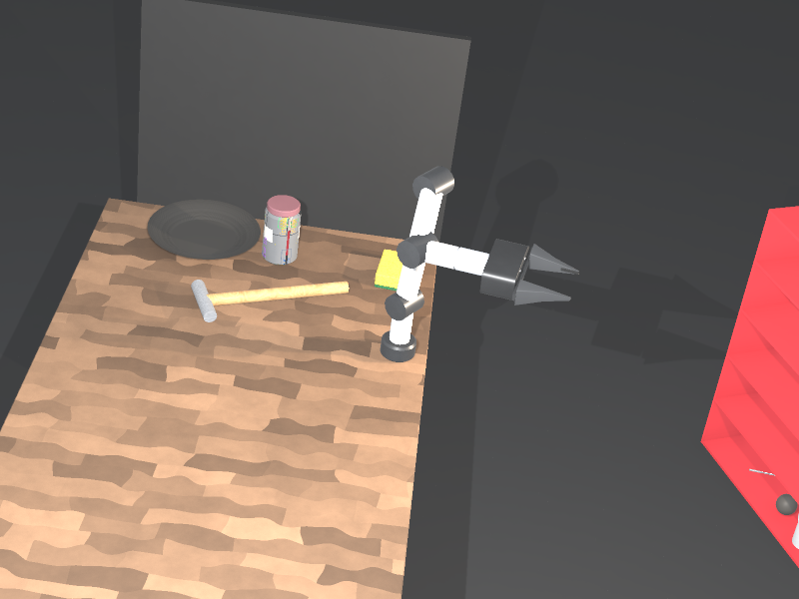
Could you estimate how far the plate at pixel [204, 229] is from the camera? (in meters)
~3.26 m
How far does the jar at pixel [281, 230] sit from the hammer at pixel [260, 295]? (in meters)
~0.16 m
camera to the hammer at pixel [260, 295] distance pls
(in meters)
~3.05 m
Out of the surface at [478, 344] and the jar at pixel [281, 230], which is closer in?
the jar at pixel [281, 230]
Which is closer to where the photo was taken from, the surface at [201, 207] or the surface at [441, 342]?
the surface at [201, 207]
